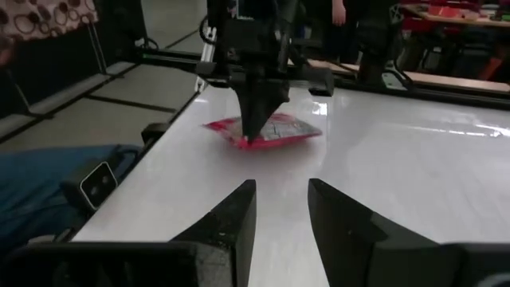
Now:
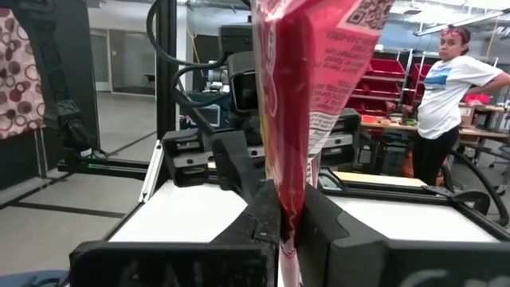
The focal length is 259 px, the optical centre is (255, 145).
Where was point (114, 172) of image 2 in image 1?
[167, 63]
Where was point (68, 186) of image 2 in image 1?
[126, 83]
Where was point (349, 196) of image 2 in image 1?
[416, 98]
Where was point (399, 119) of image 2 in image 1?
[492, 13]
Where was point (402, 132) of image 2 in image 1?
[489, 31]
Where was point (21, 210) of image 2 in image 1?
[92, 101]
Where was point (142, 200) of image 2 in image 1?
[197, 90]
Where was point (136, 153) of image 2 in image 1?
[183, 51]
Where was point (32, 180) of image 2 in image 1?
[95, 76]
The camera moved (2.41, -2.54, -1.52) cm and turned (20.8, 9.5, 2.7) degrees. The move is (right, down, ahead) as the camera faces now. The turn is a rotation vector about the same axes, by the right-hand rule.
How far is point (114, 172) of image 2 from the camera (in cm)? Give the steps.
In image 1: (167, 63)
Lens distortion: small
With the camera's turn undone = (167, 63) rotated by (-20.8, -9.5, -2.7) degrees = (119, 163)
Shift in y = 163 − 172 = -9 px, too small to triangulate
Depth by eye ≈ 65.4 cm
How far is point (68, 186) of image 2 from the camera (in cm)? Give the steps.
In image 1: (126, 83)
Lens distortion: small
With the camera's turn undone = (126, 83) rotated by (-20.8, -9.5, -2.7) degrees = (69, 185)
Shift in x = 69 − 68 = 1 px, too small to triangulate
Depth by eye ≈ 233.0 cm
